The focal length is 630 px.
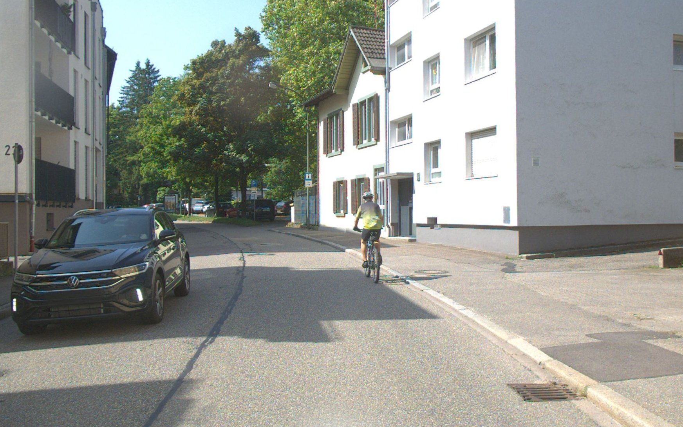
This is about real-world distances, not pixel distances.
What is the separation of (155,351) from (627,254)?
13924mm

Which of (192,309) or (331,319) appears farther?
(192,309)

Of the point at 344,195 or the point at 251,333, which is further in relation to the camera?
the point at 344,195

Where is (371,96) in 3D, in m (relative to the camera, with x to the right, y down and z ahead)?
(1.30, -4.84, 27.47)

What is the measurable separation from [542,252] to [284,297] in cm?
906

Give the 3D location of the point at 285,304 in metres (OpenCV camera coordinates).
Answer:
(-0.87, 1.35, 9.94)

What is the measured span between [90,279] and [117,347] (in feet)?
5.01

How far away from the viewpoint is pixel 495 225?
1817cm

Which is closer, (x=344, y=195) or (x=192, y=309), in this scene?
(x=192, y=309)

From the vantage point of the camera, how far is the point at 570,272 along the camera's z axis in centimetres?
1392

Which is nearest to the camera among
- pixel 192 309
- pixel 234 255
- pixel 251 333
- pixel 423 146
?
pixel 251 333

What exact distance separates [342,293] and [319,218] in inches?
922

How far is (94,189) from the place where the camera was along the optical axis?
29.3 meters

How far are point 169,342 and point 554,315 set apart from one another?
4966 millimetres

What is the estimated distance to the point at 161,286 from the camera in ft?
29.0

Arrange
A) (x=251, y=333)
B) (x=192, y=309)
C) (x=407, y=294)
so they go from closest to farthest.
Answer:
1. (x=251, y=333)
2. (x=192, y=309)
3. (x=407, y=294)

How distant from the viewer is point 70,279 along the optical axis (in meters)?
8.43

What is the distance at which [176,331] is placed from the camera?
26.2 ft

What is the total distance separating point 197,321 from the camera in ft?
28.0

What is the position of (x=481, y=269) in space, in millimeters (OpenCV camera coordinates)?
(3220, 1237, 14514)

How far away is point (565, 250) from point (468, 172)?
12.9 feet

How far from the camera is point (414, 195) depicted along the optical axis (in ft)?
76.3

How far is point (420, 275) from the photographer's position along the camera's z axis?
44.6 ft
